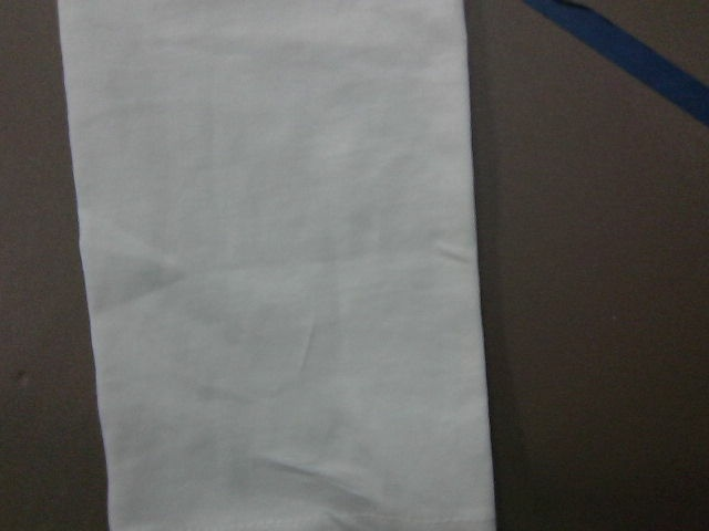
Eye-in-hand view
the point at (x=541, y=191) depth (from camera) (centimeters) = 15.6
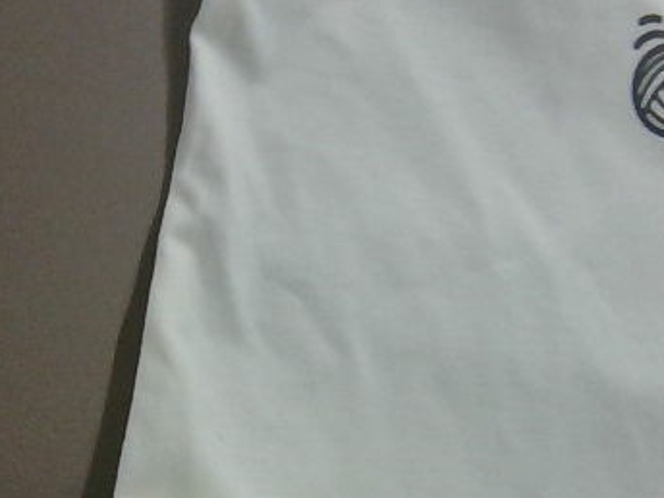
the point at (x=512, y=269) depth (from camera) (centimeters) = 26.5
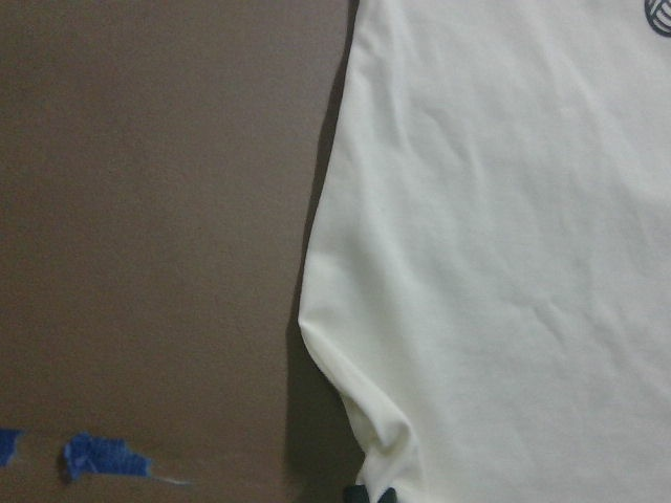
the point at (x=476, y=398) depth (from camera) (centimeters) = 18.5
